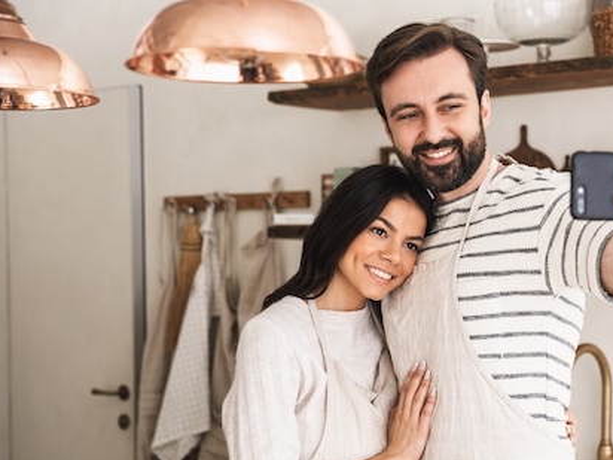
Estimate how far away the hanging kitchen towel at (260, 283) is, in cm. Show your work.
Opposite edges: (266, 228), (238, 330)
Physical size ≈ 34.6 cm
Size in pixels = √((266 - 238)² + (330 - 228)²) = 106 px
Focal length ≈ 1190 px
Distance from the camera = focal length × physical size / size in pixels = 1190 × 34.6 / 106 = 388.4 cm
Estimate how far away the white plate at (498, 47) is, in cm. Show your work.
Opposite edges: (483, 46), (519, 44)
Physical size ≈ 9.8 cm
Size in pixels = √((519 - 483)² + (46 - 44)²) = 36 px
Distance from the camera = focal length × physical size / size in pixels = 1190 × 9.8 / 36 = 323.9 cm
